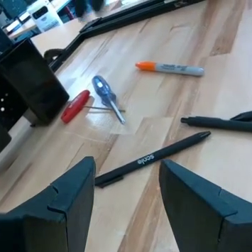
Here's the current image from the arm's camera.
The forward offset of the orange-capped marker near (169, 69) from the gripper's fingertips along the gripper's axis is 271 millimeters.
The TCP must translate sideways to align with the orange-capped marker near (169, 69), by 87 millimeters to the right.
In the gripper's frame, the orange-capped marker near (169, 69) sits relative to its pointing line, up or down, at 22 millimeters up.
